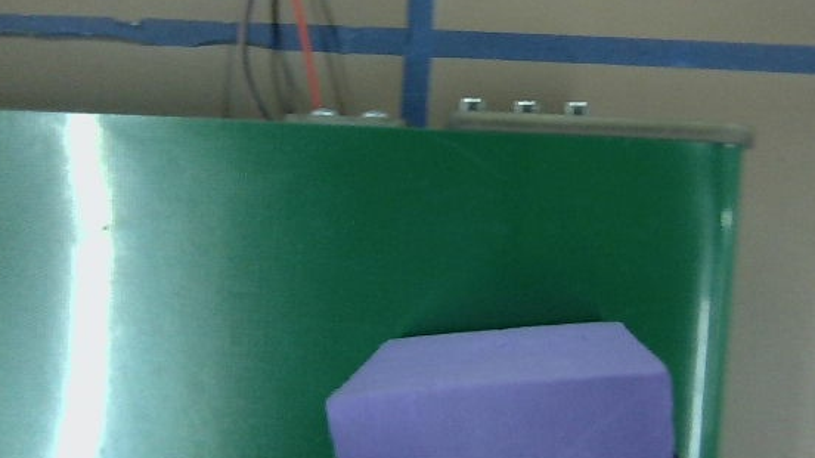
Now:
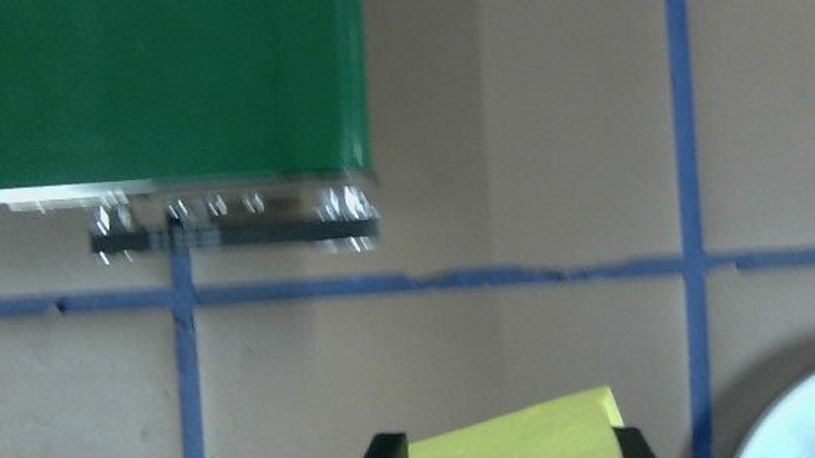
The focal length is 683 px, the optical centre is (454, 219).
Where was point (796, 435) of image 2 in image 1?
out of view
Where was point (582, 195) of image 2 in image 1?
out of view
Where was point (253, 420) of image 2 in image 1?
out of view
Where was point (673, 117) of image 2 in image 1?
out of view
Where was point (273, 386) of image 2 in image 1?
out of view
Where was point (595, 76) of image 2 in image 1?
out of view
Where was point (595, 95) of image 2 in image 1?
out of view
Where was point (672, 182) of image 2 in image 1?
out of view
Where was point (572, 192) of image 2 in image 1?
out of view
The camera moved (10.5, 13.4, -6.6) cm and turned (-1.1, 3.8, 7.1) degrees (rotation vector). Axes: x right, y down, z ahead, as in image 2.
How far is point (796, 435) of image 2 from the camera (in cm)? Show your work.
In image 1: out of view, so can't triangulate
Estimated depth ≈ 31.5 cm
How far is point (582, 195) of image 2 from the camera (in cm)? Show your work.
In image 1: out of view, so can't triangulate
Estimated depth ≈ 32.1 cm
